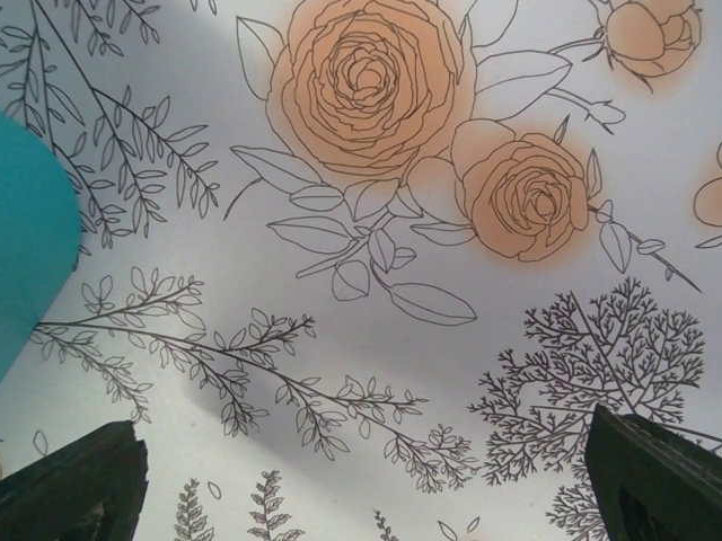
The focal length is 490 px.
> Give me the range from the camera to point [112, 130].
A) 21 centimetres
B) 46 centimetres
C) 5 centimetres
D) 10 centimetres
D)
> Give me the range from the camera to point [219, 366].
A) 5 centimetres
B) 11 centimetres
B)
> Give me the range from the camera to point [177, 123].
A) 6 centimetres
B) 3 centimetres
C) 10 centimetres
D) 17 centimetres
C)
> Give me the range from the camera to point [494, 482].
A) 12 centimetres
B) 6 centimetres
A)
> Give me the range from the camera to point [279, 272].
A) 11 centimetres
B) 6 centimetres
A)
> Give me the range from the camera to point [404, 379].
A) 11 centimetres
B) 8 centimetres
A)
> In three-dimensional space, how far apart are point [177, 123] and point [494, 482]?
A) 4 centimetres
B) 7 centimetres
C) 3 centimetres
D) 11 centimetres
D)
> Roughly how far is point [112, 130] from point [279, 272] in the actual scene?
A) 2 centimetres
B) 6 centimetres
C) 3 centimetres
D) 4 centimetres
D)
